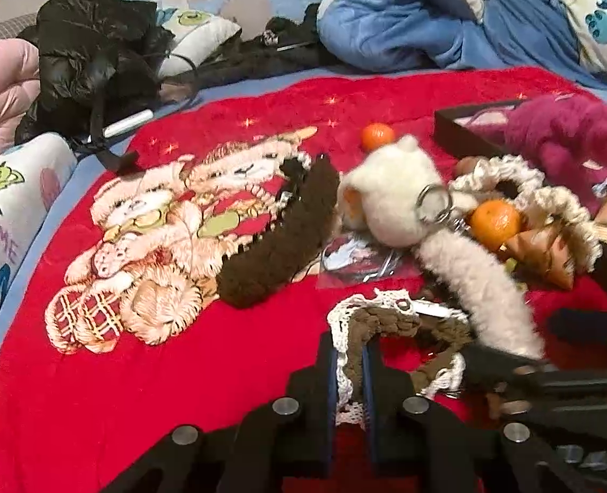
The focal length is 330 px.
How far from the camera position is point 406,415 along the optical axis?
2.76 inches

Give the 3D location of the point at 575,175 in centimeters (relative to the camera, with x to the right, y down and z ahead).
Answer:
(20.0, -5.6, 17.9)

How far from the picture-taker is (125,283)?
23.0cm

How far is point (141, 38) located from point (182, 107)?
36.6cm

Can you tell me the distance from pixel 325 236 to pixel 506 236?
0.126 metres

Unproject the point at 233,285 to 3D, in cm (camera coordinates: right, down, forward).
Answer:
(-4.1, 2.2, 18.7)

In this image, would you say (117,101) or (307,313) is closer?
(307,313)

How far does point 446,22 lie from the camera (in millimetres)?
607

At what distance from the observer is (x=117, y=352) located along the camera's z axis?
7.13 inches

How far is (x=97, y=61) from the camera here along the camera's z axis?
57.1 centimetres

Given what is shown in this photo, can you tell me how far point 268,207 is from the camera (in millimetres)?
281

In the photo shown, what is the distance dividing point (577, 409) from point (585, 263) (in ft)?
0.455

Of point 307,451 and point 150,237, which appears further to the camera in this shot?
point 150,237

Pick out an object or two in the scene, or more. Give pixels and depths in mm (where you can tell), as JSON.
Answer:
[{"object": "round white plush", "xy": [392, 193], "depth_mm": 183}, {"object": "red blanket", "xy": [184, 370], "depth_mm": 167}, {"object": "scrunchie", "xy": [388, 316], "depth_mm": 124}, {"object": "metal keyring", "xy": [433, 202]}]

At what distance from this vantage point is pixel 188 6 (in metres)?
0.906

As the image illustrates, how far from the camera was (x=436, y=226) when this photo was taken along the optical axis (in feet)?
0.594

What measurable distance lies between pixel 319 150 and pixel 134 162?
26.8cm

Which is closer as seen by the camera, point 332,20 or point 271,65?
point 332,20
